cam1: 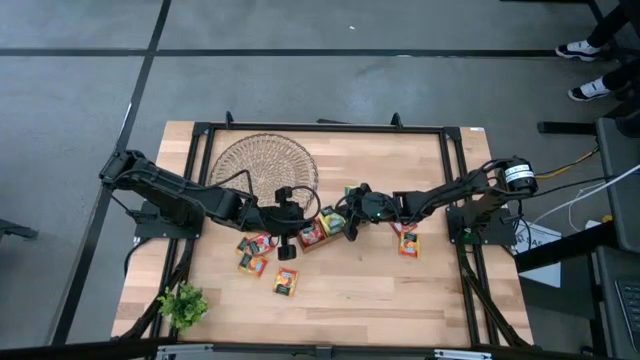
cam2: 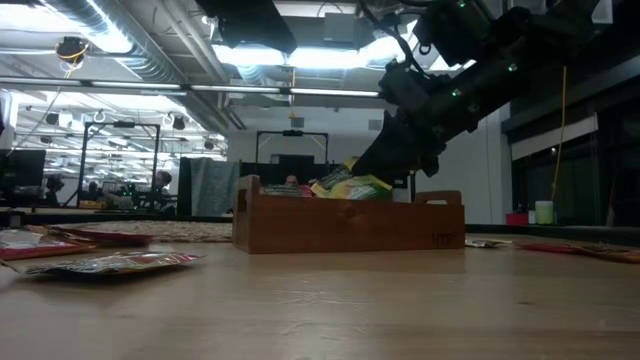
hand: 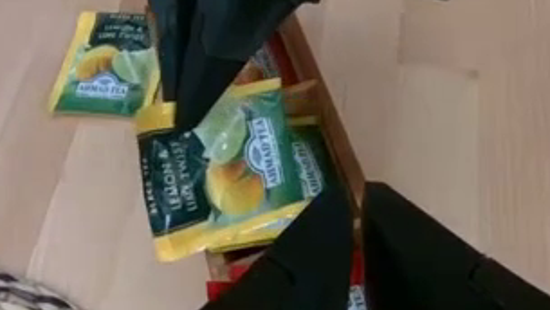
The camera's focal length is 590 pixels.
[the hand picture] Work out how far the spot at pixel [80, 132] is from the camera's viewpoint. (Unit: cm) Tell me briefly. About 35.5cm from the camera.
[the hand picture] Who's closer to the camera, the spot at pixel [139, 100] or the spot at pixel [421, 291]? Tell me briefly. the spot at pixel [421, 291]
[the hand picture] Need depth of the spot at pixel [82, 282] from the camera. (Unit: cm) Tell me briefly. Depth: 31.5cm.
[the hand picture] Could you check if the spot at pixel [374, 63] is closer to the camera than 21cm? Nope
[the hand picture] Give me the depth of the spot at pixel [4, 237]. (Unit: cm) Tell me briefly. Roughly 33.2cm.
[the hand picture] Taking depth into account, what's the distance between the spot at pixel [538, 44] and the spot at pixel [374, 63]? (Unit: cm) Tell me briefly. Straight line: 9.9cm.
